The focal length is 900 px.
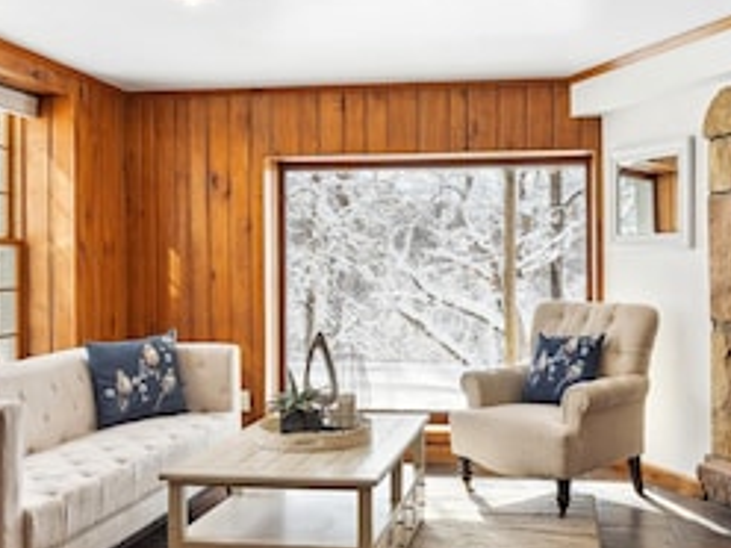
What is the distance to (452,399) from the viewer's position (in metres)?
5.65

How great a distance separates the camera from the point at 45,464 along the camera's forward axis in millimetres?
3495

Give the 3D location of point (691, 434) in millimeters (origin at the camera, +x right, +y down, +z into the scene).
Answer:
(1679, 825, 4443)

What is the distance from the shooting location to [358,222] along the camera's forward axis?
5686 millimetres

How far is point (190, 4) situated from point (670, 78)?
2.34m

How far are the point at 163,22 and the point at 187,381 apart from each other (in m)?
1.75

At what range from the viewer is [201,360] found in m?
4.65

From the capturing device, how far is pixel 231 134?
5.54 m

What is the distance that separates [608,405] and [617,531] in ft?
2.03

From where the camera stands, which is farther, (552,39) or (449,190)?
(449,190)

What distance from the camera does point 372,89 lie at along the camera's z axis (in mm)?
5362

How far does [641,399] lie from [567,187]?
60.0 inches

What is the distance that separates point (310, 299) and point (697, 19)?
285 cm

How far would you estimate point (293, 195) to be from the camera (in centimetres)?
570

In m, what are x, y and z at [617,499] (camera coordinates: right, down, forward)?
(1.27, 1.13, 4.37)

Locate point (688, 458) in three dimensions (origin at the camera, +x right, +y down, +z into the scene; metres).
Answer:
(1.67, 0.95, 4.45)

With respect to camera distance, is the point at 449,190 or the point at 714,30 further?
the point at 449,190

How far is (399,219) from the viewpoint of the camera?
5648mm

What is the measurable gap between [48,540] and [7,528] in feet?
0.72

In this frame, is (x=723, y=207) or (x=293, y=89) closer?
(x=723, y=207)

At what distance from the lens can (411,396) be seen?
572 cm
